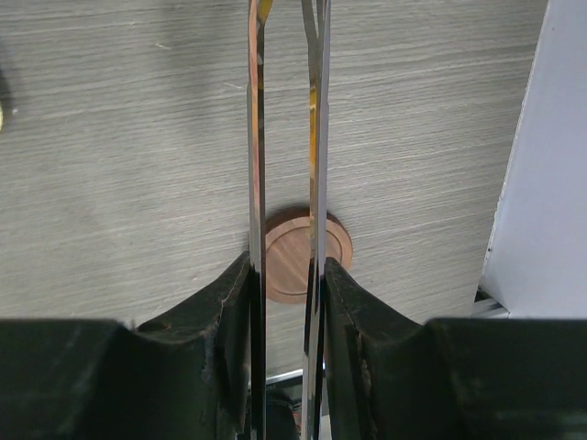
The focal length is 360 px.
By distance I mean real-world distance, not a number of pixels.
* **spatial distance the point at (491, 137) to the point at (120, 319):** 35.2 cm
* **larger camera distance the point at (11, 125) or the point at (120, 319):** The point at (120, 319)
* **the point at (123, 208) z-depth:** 25.5 cm
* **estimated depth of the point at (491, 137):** 31.0 cm
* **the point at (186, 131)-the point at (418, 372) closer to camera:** The point at (418, 372)
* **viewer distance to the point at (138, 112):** 22.9 cm
